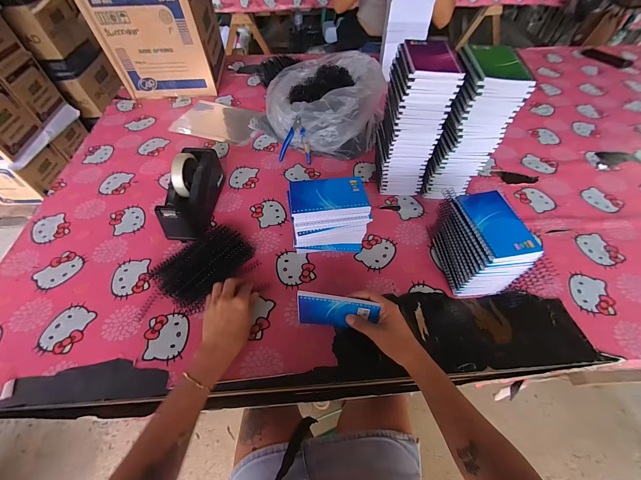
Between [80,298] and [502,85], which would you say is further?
[80,298]

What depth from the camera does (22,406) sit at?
41.5cm

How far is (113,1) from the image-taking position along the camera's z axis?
0.75 metres

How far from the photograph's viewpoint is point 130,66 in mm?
891

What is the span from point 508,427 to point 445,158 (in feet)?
3.99

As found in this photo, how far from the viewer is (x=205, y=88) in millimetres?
940

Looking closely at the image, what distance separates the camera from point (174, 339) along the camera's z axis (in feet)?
1.56

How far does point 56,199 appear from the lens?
2.221 ft

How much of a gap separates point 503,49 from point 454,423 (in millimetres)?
614

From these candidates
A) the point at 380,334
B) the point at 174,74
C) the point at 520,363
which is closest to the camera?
the point at 380,334

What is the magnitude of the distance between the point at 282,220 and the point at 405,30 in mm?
799

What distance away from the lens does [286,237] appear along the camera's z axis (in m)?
0.60

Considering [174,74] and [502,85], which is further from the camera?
[174,74]

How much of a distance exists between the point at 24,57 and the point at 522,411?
129.25 inches

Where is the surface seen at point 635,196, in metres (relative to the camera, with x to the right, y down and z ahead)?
(0.775, -0.107, 0.680)

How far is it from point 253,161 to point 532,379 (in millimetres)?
1496

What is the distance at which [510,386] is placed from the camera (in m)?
0.53

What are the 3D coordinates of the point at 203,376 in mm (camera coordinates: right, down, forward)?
(-165, 194, 391)

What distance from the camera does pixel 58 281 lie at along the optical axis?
1.775 ft

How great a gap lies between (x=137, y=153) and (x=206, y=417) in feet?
3.47

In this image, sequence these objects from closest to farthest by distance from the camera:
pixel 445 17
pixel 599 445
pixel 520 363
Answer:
pixel 520 363
pixel 445 17
pixel 599 445

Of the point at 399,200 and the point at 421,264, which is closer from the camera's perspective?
the point at 421,264

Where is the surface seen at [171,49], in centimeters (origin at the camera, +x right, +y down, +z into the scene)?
(-46.1, -59.0, 85.5)
